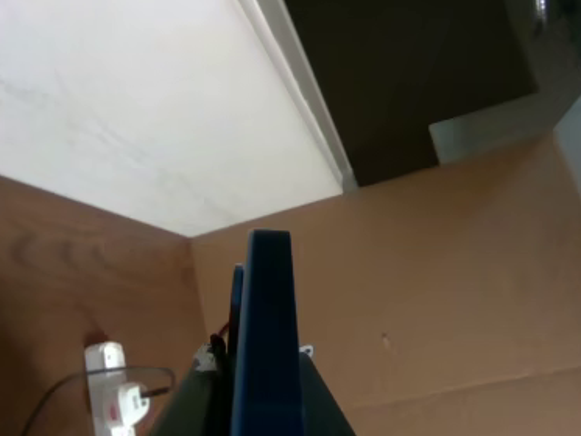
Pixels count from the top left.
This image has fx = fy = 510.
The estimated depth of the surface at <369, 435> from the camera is 0.944 metres.
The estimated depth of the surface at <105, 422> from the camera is 0.623 metres.
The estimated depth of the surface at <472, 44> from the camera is 0.646 metres.
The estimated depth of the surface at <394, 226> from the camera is 1.008 metres.
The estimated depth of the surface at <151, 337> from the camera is 0.848 metres.
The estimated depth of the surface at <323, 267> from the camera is 1.028 metres.
